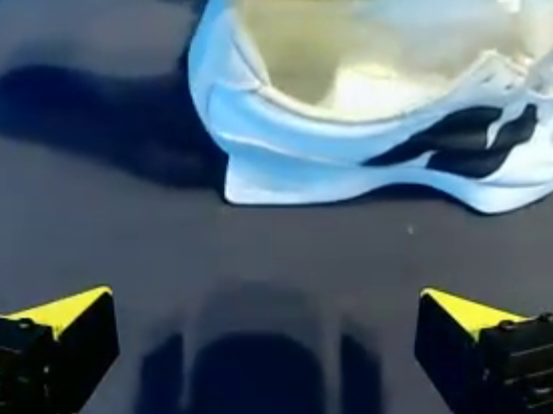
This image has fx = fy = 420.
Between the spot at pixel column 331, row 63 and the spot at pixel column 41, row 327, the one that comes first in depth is the spot at pixel column 41, row 327.
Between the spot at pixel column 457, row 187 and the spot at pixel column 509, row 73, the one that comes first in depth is the spot at pixel column 509, row 73.
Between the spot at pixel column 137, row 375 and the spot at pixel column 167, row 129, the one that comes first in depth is the spot at pixel column 137, row 375.
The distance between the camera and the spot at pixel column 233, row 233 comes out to 9 in.
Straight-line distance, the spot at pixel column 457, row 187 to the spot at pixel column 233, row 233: 5 in.
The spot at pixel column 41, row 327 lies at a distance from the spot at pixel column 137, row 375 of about 6 in.
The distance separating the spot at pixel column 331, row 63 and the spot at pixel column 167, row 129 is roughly 4 in.
